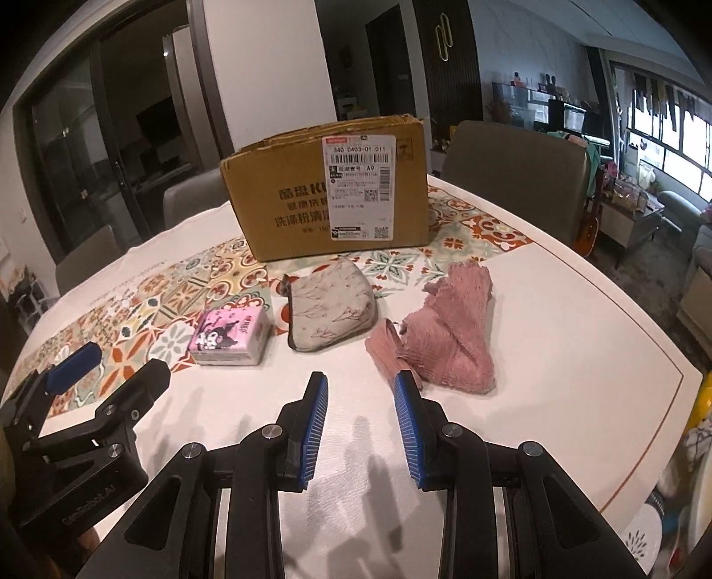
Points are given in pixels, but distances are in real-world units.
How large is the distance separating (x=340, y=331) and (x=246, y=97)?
1490 mm

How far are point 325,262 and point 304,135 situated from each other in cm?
21.5

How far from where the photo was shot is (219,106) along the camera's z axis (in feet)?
3.319

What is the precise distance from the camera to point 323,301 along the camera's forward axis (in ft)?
0.843

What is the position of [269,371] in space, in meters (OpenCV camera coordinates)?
(-0.077, 0.055, 0.221)

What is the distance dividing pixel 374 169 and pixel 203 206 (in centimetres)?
63.6

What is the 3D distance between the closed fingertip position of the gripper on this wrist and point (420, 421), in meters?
0.050

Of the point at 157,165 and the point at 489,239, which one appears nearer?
the point at 489,239

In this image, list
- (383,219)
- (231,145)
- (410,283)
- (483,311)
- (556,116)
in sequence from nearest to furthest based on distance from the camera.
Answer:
(483,311) < (410,283) < (383,219) < (231,145) < (556,116)

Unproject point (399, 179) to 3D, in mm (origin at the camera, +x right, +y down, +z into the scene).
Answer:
(42, -135, 268)

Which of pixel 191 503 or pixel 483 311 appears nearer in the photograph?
pixel 191 503

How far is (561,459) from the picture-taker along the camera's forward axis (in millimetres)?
124

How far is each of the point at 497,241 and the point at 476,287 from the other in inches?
6.22

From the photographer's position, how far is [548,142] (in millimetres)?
331

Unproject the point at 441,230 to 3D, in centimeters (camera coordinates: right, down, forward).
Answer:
(11.0, -10.3, 35.2)

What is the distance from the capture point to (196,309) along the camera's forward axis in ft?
1.007

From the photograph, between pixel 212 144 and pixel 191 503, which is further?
pixel 212 144

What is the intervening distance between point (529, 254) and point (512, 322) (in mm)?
126

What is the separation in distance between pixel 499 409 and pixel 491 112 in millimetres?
3161

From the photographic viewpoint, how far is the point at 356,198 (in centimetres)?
28.6

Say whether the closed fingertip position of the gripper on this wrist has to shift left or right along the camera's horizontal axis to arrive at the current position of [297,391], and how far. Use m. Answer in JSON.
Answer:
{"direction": "left", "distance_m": 0.049}

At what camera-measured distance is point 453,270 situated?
0.718ft

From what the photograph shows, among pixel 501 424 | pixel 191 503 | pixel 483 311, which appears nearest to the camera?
pixel 191 503

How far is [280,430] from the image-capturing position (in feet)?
0.249

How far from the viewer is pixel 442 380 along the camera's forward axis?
0.180 m

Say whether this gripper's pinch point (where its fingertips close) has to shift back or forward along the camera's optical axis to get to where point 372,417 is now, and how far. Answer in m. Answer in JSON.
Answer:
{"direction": "forward", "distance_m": 0.050}

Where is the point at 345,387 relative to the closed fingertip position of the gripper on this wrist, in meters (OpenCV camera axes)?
(-0.012, 0.024, 0.072)
